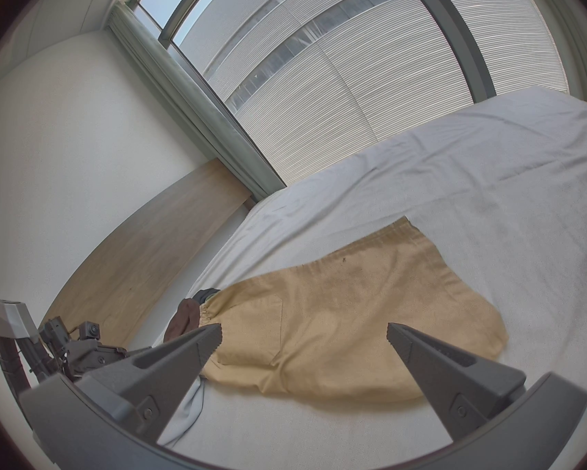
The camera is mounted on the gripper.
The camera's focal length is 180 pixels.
[request] In terms of depth, which comes first from the camera: point (215, 271) or point (273, 249)?
[reply] Point (273, 249)
[request] So how far is point (329, 109) from point (456, 185) in metres?
[reply] 0.890 m
[request] depth from camera for point (465, 274)
[metres]
[reply] 0.160 m
[request] How far does point (329, 109) lie from the point of view of this shot in metres?
[reply] 0.883 m
[request] Which of point (456, 185) and point (403, 311) is the camera farther from?
[reply] Point (456, 185)
[request] Point (362, 233) — depth in metres?
[reply] 0.351 m
[request] Tell me the distance between point (362, 233) and point (215, 271). [metres]
[reply] 0.664 m
